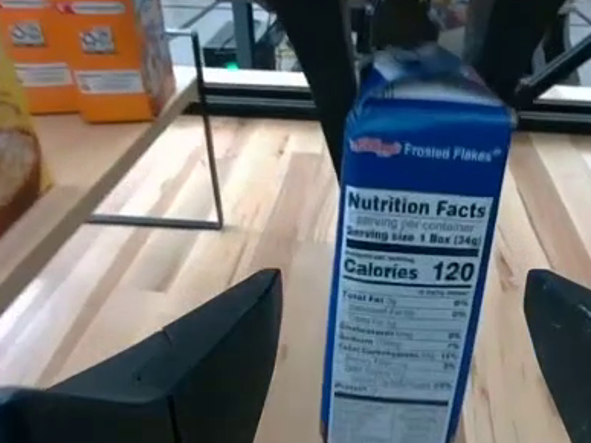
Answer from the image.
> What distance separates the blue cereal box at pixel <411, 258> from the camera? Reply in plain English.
Its depth is about 12.3 cm.
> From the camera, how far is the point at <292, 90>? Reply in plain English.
Estimated at 71.3 cm.
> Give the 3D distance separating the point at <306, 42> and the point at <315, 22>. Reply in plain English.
About 0.6 cm apart.
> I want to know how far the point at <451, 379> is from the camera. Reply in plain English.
Around 13.8 cm.
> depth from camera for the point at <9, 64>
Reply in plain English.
23.0 cm, roughly.
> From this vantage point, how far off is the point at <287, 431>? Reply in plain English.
Approximately 30.6 cm.
